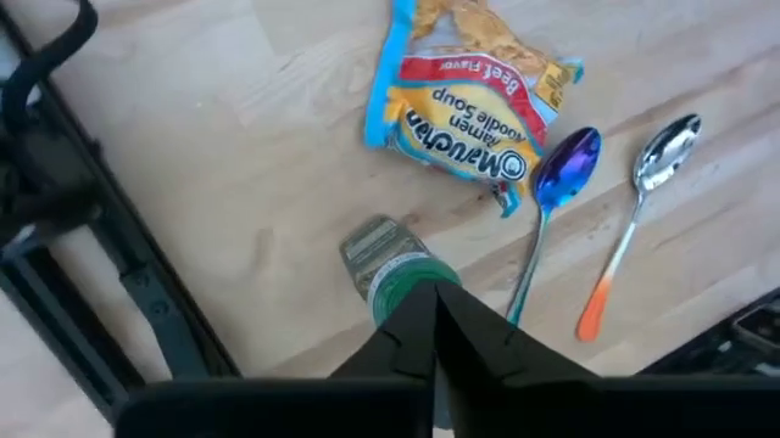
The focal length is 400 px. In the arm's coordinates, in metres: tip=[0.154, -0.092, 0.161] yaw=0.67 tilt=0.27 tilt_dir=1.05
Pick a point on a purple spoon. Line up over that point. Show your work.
Purple spoon: pixel (569, 164)
Spot straight below the gripper: (347, 190)
Gap right in the picture ≈ 0.155 m
Gap up in the picture ≈ 0.015 m
Picture right, in the arm's axes = (cos(yaw), sin(yaw)) = (cos(0.67), sin(0.67)) = (0.784, 0.621)
Picture up, in the arm's axes = (-sin(yaw), cos(yaw)) = (-0.621, 0.784)
Move = gap right × picture right + gap up × picture up = 0.155 × (0.784, 0.621) + 0.015 × (-0.621, 0.784) = (0.112, 0.108) m
Target = tip + move = (0.154, -0.092) + (0.112, 0.108) = (0.266, 0.016) m
Distance to move = √(0.112² + 0.108²) = 0.156 m
Lined up before the move (within 0.02 m)? 0.156 ≥ 0.02, so no
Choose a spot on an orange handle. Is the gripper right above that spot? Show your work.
Orange handle: pixel (594, 309)
Spot straight below the gripper: (347, 190)
Gap right in the picture ≈ 0.205 m
Gap up in the picture ≈ -0.110 m
Picture right, in the arm's axes = (cos(yaw), sin(yaw)) = (cos(0.67), sin(0.67)) = (0.784, 0.621)
Picture up, in the arm's axes = (-sin(yaw), cos(yaw)) = (-0.621, 0.784)
Move = gap right × picture right + gap up × picture up = 0.205 × (0.784, 0.621) + (-0.110) × (-0.621, 0.784) = (0.229, 0.041) m
Target = tip + move = (0.154, -0.092) + (0.229, 0.041) = (0.383, -0.051) m
Distance to move = √(0.229² + 0.041²) = 0.233 m
Lined up (within 0.02 m)? 0.233 ≥ 0.02, so no
